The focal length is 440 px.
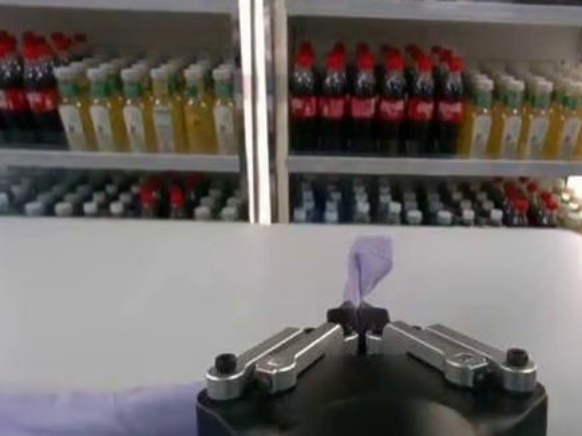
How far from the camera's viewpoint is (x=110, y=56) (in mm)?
1259

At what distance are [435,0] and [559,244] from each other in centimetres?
68.3

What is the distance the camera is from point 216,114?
42.44 inches

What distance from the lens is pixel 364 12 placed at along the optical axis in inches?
37.90

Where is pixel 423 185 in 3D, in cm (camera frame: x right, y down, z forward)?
(40.5, -10.0, 131.6)

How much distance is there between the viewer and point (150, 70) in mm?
1139

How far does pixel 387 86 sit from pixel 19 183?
1.043 metres

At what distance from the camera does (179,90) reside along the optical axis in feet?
3.680

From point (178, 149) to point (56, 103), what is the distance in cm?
29.4

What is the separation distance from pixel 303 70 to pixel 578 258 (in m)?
0.732

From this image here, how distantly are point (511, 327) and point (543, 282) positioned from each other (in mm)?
98

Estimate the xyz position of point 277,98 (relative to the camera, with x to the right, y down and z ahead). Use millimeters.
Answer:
(-27, -270, 1015)

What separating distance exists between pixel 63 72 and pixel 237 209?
1.654ft

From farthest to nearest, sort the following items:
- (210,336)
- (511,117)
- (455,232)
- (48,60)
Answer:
1. (48,60)
2. (511,117)
3. (455,232)
4. (210,336)

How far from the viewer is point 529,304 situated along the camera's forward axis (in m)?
0.412

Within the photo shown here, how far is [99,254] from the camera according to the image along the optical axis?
52.4 centimetres

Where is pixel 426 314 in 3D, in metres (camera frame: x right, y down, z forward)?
(0.128, 0.091, 0.405)

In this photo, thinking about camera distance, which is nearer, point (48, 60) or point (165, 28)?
point (48, 60)

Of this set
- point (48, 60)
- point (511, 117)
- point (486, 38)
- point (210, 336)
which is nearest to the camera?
point (210, 336)

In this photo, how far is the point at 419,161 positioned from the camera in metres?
1.054

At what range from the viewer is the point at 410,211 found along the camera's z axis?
3.693ft

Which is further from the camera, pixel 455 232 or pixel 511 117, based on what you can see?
pixel 511 117

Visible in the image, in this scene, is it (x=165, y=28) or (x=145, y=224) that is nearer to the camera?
(x=145, y=224)
